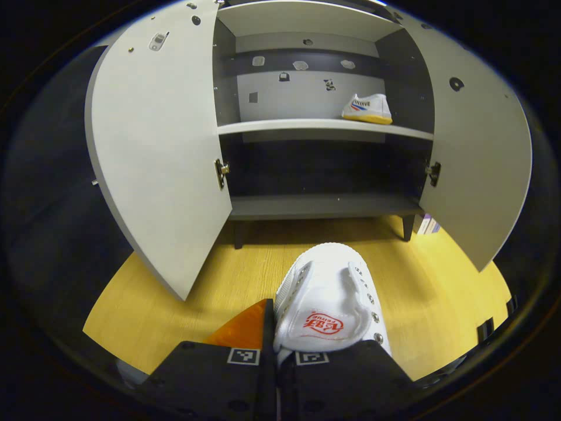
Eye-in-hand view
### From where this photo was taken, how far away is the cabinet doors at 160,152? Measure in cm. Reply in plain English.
The camera is separated from the cabinet doors at 160,152 by 16.6 centimetres.

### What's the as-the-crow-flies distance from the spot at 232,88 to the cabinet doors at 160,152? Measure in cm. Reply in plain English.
The spot at 232,88 and the cabinet doors at 160,152 sit about 41.3 centimetres from each other.

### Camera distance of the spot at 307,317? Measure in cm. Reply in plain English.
The spot at 307,317 lies at roughly 9.1 centimetres from the camera.

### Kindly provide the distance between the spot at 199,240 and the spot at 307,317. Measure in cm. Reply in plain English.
The direct distance between the spot at 199,240 and the spot at 307,317 works out to 21.7 centimetres.

